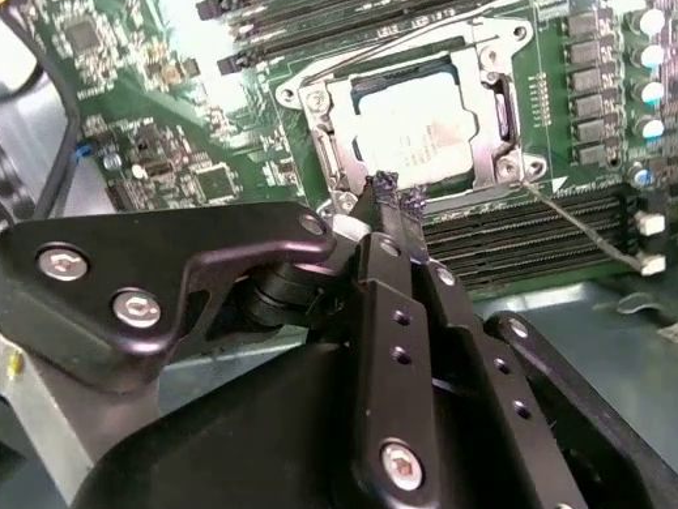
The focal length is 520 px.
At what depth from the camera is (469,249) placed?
0.239m

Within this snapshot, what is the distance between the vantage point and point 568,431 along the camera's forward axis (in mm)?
97

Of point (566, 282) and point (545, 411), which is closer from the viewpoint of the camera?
point (545, 411)

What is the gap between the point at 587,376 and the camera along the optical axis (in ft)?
0.659

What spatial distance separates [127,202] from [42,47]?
2.86 inches

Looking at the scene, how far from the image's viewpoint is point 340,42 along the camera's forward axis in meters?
0.201

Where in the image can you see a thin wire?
[597, 238]

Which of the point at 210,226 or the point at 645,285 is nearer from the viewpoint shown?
the point at 210,226

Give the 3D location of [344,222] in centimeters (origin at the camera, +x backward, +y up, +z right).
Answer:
(-13.6, 0.8, 0.1)

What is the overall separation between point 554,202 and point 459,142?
0.174 ft

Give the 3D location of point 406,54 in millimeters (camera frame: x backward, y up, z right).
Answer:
(-200, 78, 26)

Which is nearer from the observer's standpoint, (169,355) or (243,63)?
(169,355)

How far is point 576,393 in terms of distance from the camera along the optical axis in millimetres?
102

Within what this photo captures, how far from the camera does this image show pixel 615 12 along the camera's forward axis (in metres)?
0.188

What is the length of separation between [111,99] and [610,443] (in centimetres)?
22.0

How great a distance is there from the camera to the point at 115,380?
2.72 inches

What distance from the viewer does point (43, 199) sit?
19.8 centimetres

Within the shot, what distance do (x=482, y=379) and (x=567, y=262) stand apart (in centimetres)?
17.3

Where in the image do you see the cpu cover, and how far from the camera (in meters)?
(323, 108), 0.211 meters
